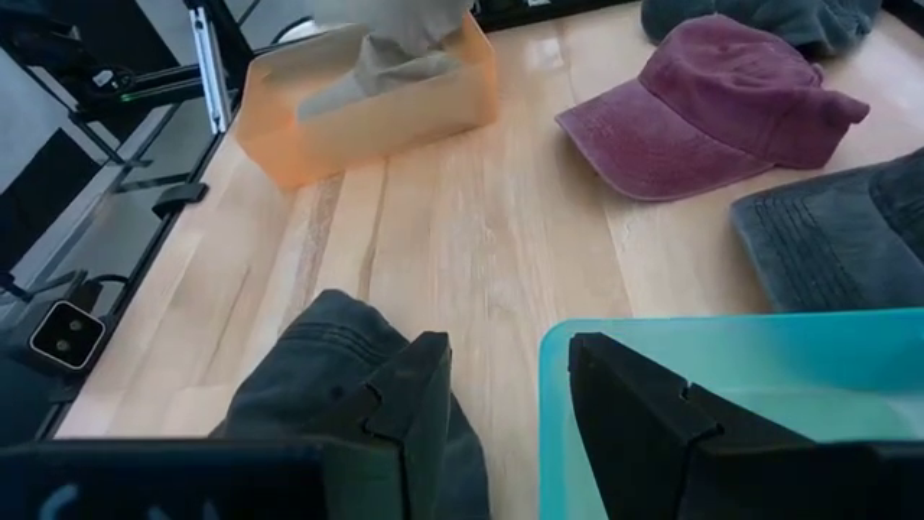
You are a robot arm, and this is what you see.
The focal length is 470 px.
Image question: is the stitched brim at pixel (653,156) up or down from the teal tray at pixel (823,370)? Answer: up
Is the Euclidean distance from the gripper fingertips to the orange bin at pixel (303,150) at most 83 centimetres? Reply YES or NO. Answer: YES
The orange bin at pixel (303,150) doesn't move, so does the dark hat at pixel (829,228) have to travel farther from the camera or closer to the camera to get to it? Answer: farther
How must the stitched brim at pixel (653,156) translate in the camera frame (left/right, up/down, forward/back) to arrive where the dark hat at pixel (829,228) is? Use cm. Count right and up and forward as positive. Answer: +7.0, -5.8, -7.8
